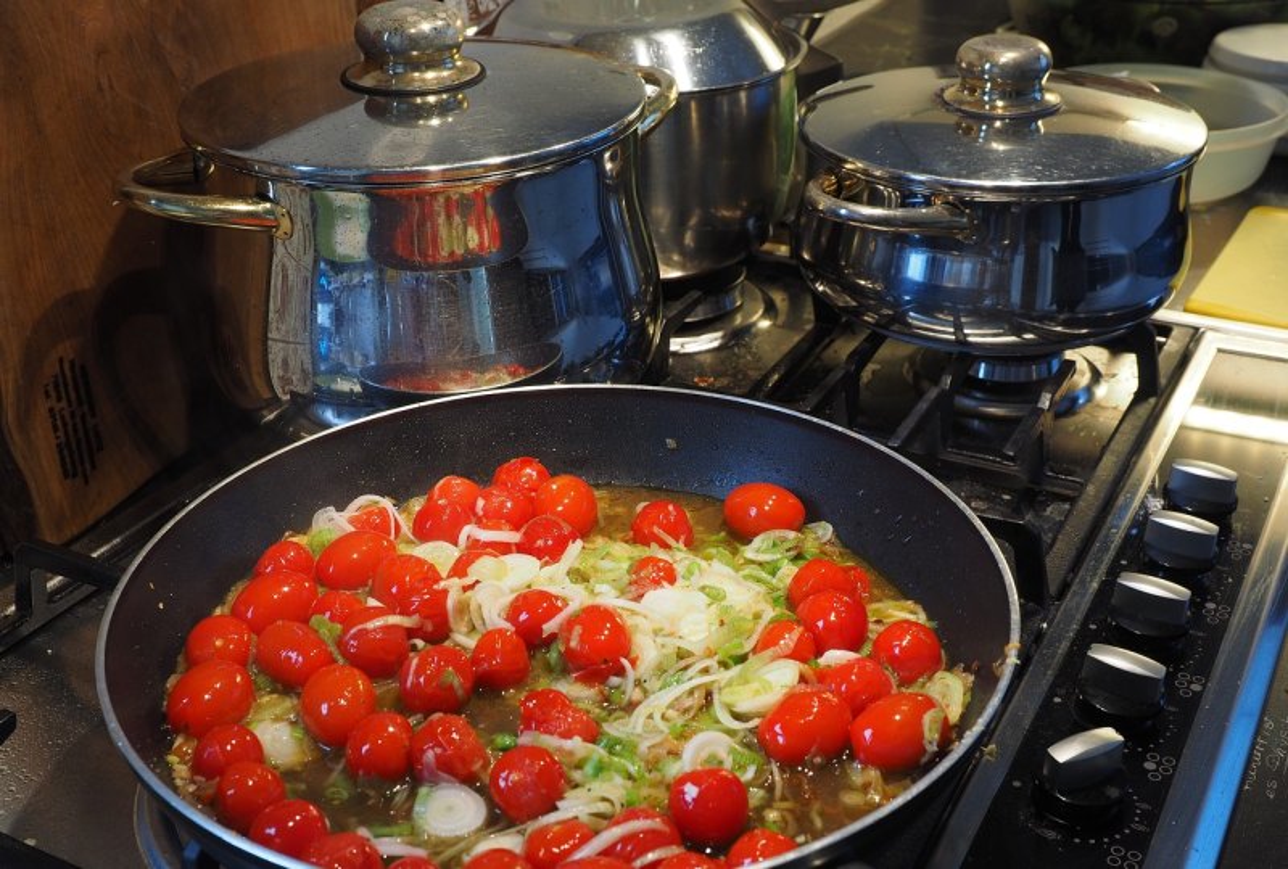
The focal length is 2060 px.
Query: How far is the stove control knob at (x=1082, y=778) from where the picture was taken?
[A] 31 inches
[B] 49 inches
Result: [A]
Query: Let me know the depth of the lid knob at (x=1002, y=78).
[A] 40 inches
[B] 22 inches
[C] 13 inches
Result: [A]
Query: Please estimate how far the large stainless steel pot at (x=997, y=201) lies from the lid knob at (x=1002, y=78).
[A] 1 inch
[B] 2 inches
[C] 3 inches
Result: [C]
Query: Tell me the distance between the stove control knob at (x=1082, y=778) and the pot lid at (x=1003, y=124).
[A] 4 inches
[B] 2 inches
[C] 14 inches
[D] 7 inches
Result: [C]
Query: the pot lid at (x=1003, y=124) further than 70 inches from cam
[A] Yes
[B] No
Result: [B]
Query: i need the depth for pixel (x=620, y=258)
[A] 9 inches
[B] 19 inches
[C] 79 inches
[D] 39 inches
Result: [D]
